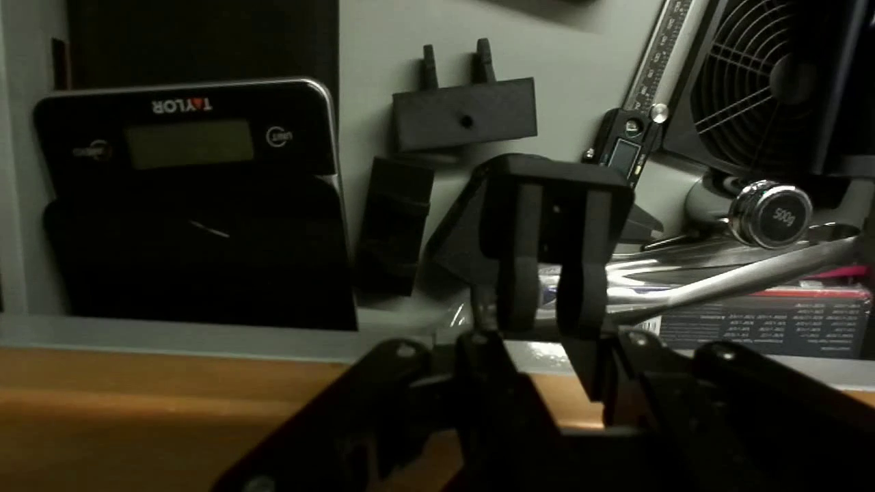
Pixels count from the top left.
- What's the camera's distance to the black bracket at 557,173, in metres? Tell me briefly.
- Relative to the camera, the black bracket at 557,173 sits at a depth of 0.135 m.
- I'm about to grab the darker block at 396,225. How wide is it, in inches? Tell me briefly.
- The true width of the darker block at 396,225 is 1.4 in.
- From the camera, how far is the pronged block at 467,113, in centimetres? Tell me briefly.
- Seen from the camera, the pronged block at 467,113 lies at a depth of 26.5 cm.
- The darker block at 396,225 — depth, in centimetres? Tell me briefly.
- The estimated depth of the darker block at 396,225 from the camera is 28.1 cm.
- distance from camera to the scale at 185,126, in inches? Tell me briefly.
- The range from the camera to the scale at 185,126 is 10.0 in.
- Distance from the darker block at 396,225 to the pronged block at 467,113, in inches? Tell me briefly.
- Going straight from the pronged block at 467,113 to the darker block at 396,225 covers 2.8 in.
